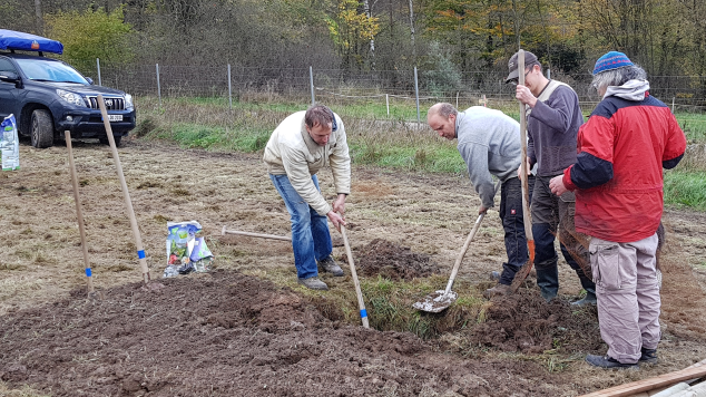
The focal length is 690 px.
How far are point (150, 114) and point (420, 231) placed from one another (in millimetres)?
11278

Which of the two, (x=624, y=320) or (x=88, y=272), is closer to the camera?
(x=624, y=320)

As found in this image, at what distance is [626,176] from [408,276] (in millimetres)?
2569

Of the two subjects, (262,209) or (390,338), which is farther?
(262,209)

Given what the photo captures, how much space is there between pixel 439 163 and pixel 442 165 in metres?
0.10

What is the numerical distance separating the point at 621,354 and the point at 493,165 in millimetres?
1800

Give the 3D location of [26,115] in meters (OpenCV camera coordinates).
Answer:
(-6.30, -1.63, 14.13)

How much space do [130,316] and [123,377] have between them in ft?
3.22

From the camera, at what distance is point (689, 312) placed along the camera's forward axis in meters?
4.88

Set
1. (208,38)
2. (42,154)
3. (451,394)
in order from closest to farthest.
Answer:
(451,394), (42,154), (208,38)

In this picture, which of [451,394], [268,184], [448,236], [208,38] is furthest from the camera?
[208,38]

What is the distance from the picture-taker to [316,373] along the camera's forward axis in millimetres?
4034

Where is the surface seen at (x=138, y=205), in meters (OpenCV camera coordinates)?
(-2.73, 0.09, 9.22)

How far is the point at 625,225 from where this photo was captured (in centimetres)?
384

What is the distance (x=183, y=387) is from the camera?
4063mm

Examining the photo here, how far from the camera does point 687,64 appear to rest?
2588 cm

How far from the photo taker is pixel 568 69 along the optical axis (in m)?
29.7

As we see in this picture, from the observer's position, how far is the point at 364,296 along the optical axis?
553cm

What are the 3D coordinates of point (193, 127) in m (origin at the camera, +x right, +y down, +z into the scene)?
(-3.51, -1.58, 15.77)

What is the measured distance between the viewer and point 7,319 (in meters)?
5.26

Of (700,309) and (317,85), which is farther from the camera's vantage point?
(317,85)

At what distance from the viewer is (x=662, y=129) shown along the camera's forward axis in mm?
3890

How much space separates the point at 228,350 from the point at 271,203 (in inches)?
192
